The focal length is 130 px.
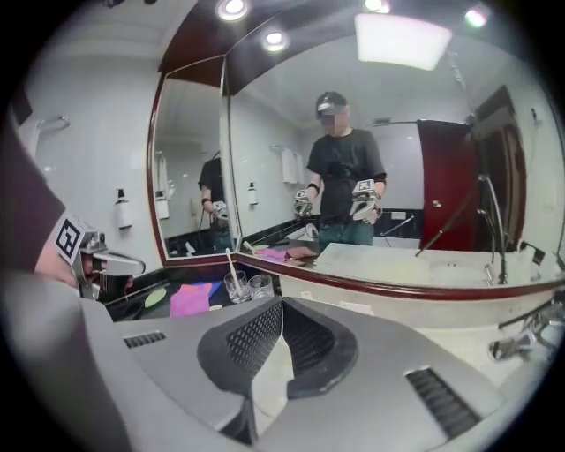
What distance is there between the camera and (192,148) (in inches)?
57.29

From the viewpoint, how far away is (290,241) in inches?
41.96

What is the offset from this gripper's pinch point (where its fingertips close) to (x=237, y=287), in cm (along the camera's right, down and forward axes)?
(-15.3, 14.8, 30.9)

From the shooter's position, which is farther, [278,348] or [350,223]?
[350,223]

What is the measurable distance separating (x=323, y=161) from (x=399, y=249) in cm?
75.0

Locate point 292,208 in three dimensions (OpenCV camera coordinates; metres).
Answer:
(0.100, -0.224, 1.516)

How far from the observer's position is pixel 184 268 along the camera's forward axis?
53.1 cm

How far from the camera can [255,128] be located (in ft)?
3.147

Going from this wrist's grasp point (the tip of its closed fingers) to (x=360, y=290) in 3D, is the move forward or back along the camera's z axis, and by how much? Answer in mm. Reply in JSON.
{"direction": "forward", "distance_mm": 170}

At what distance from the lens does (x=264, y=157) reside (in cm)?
107.8

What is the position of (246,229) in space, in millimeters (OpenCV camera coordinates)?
(-277, 14, 965)

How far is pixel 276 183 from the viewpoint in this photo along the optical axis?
48.80 inches

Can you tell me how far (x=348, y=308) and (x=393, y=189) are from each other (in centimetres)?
227.4

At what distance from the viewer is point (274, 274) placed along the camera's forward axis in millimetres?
430

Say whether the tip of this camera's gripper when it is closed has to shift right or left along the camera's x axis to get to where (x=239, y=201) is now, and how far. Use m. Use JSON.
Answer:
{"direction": "left", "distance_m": 0.304}

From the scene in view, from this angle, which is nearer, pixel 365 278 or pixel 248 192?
pixel 365 278

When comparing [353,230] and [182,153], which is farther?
[182,153]

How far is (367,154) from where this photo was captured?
67.2cm

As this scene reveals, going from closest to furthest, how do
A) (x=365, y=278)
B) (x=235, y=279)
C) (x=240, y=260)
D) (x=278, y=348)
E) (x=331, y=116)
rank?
(x=278, y=348)
(x=365, y=278)
(x=235, y=279)
(x=240, y=260)
(x=331, y=116)

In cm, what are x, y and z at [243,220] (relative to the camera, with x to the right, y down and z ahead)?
(-29.4, -5.7, 93.0)

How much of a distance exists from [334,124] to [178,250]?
6.707 ft

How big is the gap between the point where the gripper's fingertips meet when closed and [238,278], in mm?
415

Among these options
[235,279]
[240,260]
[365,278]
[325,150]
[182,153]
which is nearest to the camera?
[365,278]

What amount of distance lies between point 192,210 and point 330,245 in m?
1.722

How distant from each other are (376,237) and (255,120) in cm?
243.9

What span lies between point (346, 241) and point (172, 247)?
1.897 m

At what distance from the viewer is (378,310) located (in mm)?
255
